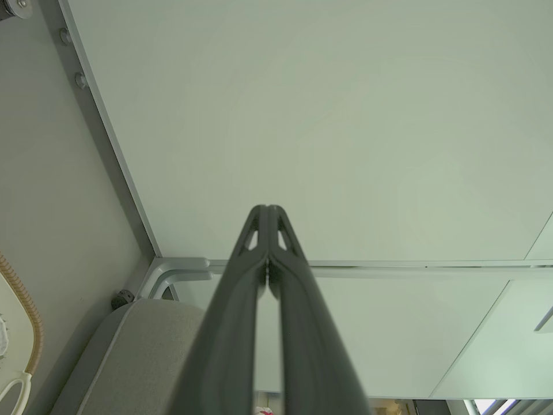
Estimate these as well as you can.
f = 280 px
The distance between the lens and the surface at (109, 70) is 22.4 inches.
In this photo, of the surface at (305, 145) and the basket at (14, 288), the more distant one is the surface at (305, 145).
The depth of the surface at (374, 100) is 23.1 inches.
